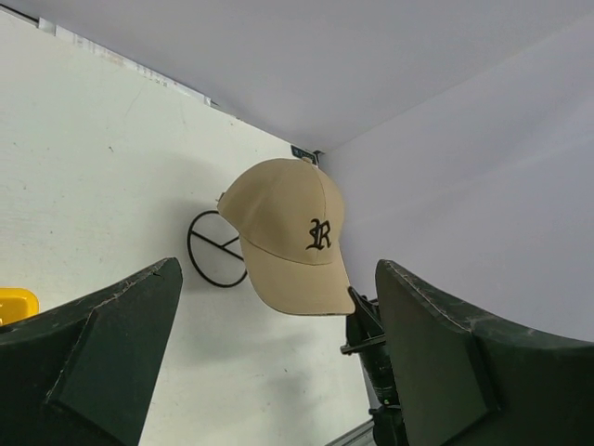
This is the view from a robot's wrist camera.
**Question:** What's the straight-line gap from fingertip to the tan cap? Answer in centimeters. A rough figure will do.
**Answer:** Roughly 34 centimetres.

